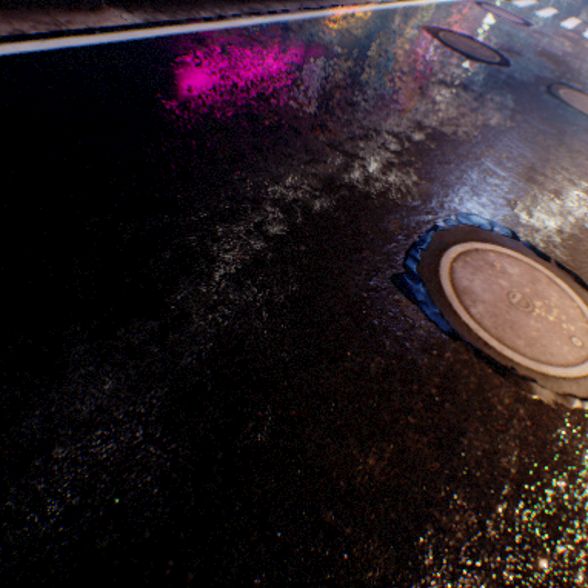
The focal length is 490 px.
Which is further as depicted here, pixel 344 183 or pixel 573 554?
pixel 344 183

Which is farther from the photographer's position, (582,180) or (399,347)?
(582,180)

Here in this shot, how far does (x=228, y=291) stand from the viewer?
230cm

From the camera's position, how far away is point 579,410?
7.85 feet

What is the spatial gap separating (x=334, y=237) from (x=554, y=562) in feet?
5.78

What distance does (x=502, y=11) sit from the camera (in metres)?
11.2

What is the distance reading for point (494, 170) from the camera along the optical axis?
414 cm

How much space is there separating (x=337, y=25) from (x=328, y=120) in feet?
9.66

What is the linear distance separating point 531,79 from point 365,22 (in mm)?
2733

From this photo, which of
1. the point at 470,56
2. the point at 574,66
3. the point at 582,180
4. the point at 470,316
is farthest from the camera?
the point at 574,66

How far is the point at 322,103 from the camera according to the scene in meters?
4.09

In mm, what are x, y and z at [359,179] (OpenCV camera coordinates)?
(464, -819, 3358)

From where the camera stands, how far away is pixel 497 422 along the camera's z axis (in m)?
2.20

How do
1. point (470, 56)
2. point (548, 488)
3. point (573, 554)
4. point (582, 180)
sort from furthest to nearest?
point (470, 56)
point (582, 180)
point (548, 488)
point (573, 554)

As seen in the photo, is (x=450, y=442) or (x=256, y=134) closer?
(x=450, y=442)

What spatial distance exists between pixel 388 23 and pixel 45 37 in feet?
16.7

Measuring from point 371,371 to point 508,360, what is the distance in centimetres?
80

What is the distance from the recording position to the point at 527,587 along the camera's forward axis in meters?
1.75

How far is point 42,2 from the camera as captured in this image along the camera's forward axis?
3755mm

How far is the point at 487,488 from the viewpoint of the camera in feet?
6.45

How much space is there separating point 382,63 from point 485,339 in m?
4.04

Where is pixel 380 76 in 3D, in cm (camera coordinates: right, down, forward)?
(95, -238, 505)

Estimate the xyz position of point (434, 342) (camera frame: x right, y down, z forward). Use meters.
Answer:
(0.70, 0.23, 2.44)
